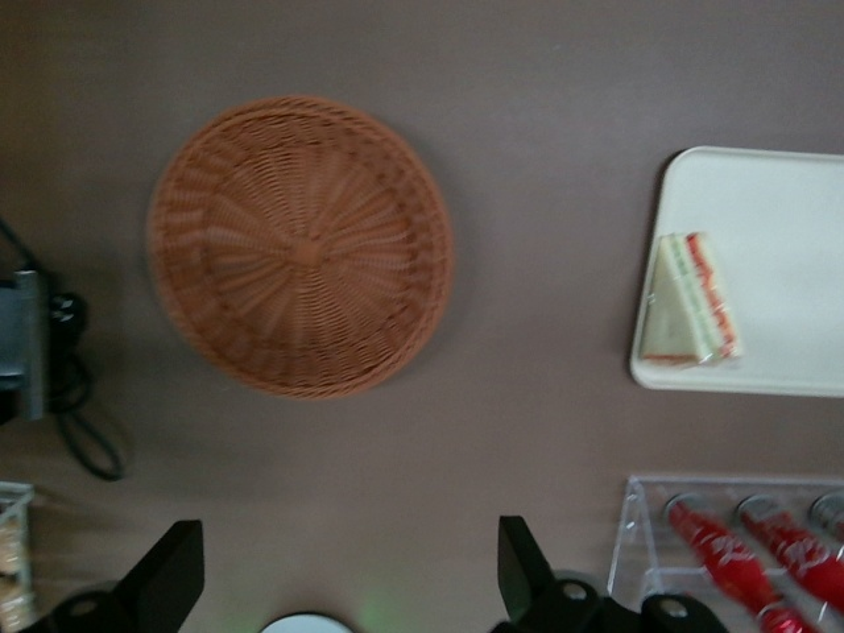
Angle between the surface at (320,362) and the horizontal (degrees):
42 deg
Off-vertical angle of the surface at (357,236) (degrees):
89 deg
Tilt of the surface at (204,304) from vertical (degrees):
37 deg
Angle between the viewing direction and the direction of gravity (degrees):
15 deg
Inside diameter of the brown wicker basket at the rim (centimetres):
27 centimeters
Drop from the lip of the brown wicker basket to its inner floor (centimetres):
5 centimeters
